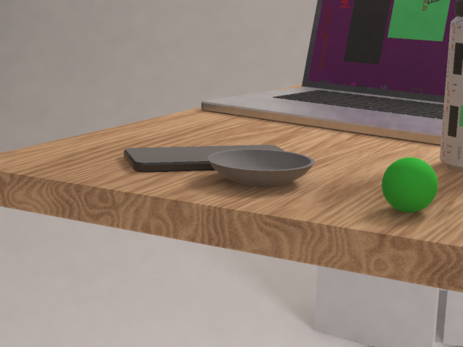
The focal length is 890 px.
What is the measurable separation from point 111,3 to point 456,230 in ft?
11.069

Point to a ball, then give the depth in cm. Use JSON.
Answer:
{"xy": [409, 184], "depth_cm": 62.2}

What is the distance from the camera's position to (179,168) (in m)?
0.752

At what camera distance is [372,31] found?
1.214 meters

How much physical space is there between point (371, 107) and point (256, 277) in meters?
1.566

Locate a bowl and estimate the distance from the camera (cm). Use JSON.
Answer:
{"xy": [260, 163], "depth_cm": 75.7}

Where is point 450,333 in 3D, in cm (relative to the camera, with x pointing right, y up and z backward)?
(52.7, -38.6, -214.0)

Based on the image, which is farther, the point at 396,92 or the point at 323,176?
the point at 396,92

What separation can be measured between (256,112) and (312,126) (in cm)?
7.9

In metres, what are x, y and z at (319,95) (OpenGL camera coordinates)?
(0.116, 0.102, -1.169)

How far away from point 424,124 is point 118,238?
206.9cm

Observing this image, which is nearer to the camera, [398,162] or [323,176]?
[398,162]

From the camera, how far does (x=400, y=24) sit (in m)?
1.190

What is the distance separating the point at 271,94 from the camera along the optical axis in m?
1.177

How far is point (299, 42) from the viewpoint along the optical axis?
3683 millimetres

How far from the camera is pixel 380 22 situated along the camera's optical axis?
1.208m

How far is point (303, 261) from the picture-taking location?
616 mm

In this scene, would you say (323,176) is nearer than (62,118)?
Yes

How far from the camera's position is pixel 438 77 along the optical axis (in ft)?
3.775
